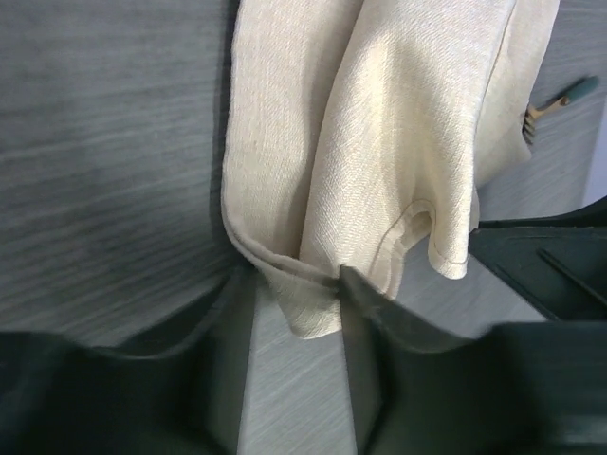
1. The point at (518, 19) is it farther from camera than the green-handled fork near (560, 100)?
nope
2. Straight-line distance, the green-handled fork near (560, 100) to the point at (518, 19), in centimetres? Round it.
They're about 13cm apart.
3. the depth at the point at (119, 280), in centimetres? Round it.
12cm, roughly.
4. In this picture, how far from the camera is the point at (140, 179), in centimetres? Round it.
Looks like 12cm.
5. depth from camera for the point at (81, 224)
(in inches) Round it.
4in or so.
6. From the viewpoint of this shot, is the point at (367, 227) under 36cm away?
yep
